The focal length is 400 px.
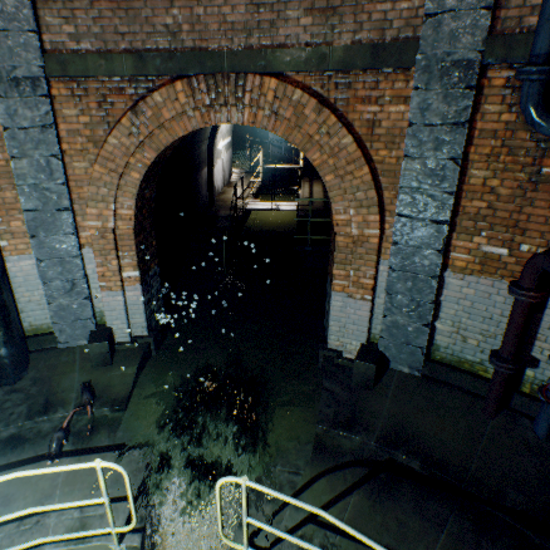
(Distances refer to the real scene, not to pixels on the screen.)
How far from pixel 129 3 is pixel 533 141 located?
17.1ft

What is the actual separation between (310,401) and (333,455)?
3.51 feet

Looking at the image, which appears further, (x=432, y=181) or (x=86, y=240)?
(x=86, y=240)

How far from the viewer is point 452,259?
560 cm

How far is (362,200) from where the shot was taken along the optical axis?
5673 millimetres

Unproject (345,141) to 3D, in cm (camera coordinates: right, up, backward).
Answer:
(93, 179, -543)

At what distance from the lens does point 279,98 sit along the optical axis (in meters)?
5.42

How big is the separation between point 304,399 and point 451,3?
5.48m

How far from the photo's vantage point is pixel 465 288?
223 inches

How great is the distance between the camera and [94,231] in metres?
6.14

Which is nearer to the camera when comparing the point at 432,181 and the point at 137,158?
the point at 432,181

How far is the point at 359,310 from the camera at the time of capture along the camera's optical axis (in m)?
6.38

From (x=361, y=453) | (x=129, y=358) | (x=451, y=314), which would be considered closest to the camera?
(x=361, y=453)

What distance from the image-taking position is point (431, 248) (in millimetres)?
5482

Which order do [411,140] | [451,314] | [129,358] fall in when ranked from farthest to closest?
[129,358] → [451,314] → [411,140]

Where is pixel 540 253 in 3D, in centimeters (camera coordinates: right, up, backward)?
(283, 24, -454)

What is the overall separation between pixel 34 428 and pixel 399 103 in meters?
6.73

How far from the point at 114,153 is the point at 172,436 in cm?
425

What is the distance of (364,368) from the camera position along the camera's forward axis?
615 cm

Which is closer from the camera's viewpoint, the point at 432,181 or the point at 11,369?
the point at 432,181

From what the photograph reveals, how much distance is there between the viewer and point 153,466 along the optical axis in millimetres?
5244

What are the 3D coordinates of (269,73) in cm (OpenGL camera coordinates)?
(-9, 274, -544)

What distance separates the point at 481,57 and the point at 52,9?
5.27 metres
